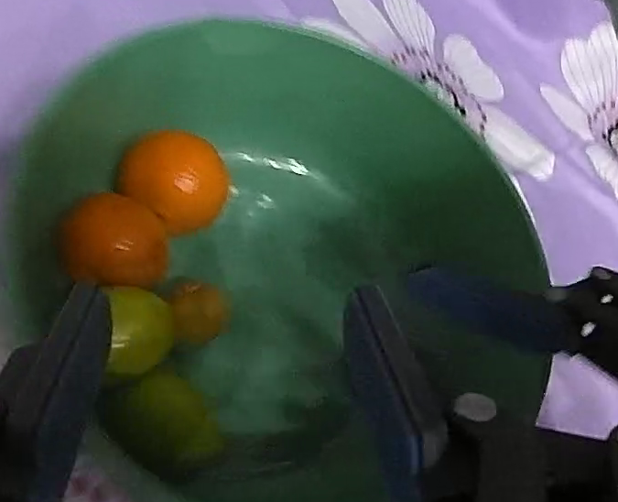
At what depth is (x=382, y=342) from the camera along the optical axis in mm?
99

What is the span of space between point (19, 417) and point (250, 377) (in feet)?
0.526

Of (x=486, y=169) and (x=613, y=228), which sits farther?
(x=613, y=228)

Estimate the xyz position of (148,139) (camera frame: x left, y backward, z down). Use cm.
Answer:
(6.5, -21.9, -4.5)

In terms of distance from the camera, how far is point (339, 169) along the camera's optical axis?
28.3cm

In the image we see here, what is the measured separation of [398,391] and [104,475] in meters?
0.115

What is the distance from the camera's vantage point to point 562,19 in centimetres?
54.0

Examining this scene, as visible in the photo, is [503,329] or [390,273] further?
[390,273]

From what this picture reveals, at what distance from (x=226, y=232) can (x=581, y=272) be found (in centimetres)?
28.8

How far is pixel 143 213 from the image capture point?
0.205 metres

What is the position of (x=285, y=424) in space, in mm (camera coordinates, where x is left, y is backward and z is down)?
(8, -229, 73)

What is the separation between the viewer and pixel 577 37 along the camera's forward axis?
552 millimetres

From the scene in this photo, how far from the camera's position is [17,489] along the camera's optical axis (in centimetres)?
6.3

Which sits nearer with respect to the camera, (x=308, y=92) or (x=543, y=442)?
(x=543, y=442)

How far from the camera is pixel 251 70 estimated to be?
0.781ft

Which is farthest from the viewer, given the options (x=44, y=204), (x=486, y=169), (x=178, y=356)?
(x=486, y=169)

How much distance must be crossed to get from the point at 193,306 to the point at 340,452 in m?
0.089

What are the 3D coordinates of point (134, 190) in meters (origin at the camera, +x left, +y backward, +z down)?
(0.069, -0.215, -0.023)

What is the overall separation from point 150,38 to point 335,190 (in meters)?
0.127

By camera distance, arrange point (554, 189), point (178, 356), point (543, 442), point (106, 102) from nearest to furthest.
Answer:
point (543, 442) → point (106, 102) → point (178, 356) → point (554, 189)

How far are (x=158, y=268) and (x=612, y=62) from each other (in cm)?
57.5

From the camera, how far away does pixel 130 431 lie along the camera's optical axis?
0.180 m

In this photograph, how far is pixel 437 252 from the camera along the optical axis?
275mm
